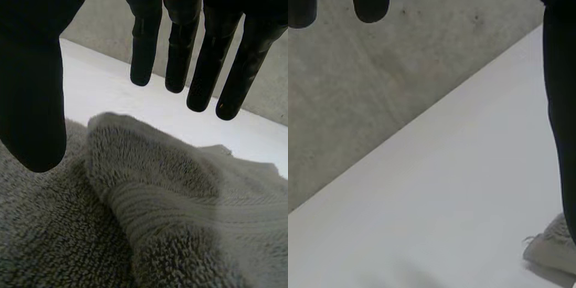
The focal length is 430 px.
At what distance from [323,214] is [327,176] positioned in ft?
0.412

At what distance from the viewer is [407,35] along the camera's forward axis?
71.5 cm

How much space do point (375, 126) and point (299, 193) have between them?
16.2 cm

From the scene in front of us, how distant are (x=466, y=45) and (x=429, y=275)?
52.4 cm

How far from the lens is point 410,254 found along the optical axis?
357mm

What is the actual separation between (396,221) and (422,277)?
11.1cm

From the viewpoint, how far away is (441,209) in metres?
0.399

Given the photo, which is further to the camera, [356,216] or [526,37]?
[526,37]

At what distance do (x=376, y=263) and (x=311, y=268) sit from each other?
9.6cm

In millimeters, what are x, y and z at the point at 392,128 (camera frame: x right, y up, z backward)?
(-66, 24, -713)

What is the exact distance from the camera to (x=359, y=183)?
1.928 ft

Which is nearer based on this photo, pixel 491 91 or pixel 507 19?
pixel 491 91

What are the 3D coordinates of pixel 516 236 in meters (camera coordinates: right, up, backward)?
(0.059, -0.066, -0.308)

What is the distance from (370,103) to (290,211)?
0.694 ft

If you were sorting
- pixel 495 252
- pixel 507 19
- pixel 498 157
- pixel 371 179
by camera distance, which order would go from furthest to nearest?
pixel 507 19 → pixel 371 179 → pixel 498 157 → pixel 495 252

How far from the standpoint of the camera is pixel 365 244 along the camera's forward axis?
1.347 feet

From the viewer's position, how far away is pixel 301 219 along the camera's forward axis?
1.904 ft

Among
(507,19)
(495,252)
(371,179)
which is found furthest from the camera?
(507,19)

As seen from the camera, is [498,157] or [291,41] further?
[291,41]

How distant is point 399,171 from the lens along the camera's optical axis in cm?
54.2

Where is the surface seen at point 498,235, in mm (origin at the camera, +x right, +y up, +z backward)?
(48, -68, -320)

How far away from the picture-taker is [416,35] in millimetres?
722

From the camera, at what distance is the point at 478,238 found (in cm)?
32.9
